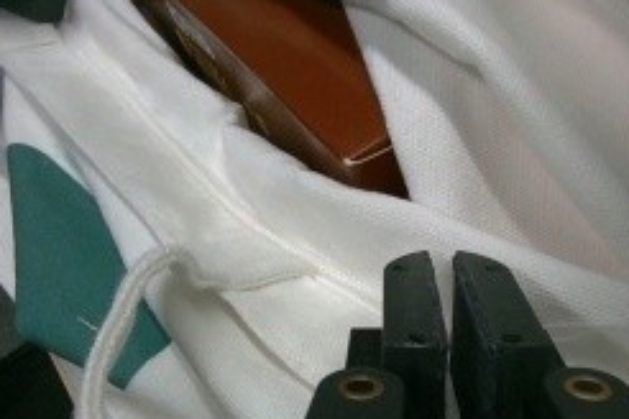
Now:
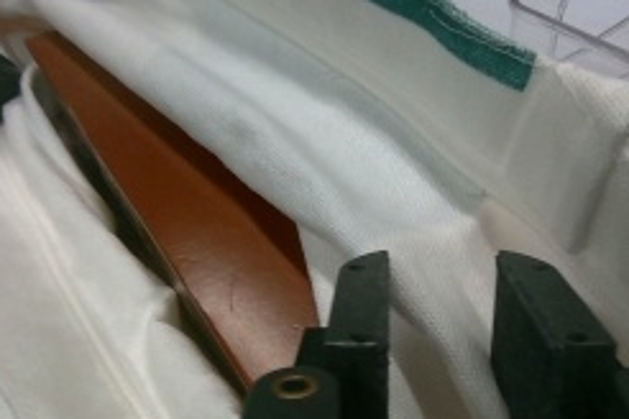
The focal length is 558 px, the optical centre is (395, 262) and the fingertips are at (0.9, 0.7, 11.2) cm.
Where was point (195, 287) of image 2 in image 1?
[268, 81]
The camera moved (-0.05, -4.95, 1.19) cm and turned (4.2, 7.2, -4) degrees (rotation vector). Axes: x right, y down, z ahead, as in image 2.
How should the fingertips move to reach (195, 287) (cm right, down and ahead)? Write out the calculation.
In image 1: (268, 81)
Lens distortion: small
With the camera's turn undone = (268, 81) rotated by (-4.2, -7.2, 4) degrees = (207, 109)
Parallax in y = 109 - 287 = -178 px
Pixels from centre = 109 - 262 = -153 px
Depth = (focal length · move down - pixels from centre · move ahead) / parallax = (558 · (-4.95) - (-153) · 1.19) / (-178) = (-2762.1 - (-182.07)) / (-178) = -2580.03 / (-178) = 14.5 cm
Right of the camera = (x - centre x) · depth / focal length = (195 - 395) · 14.5 / 558 = -5.2 cm
Down from the camera = (y - centre y) · depth / focal length = (287 - 262) · 14.5 / 558 = 0.6 cm
From the fingertips = (right, down, depth) - fingertips = (-5.2, 0.6, 14.5) - (0.9, 0.7, 11.2) = (-6.1, -0.1, 3.3) cm
Is that point where the fingertips would close? no
